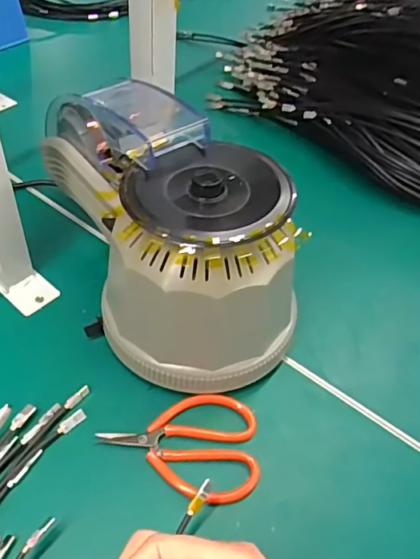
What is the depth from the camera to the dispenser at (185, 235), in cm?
38.3
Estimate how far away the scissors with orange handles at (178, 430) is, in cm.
36.5
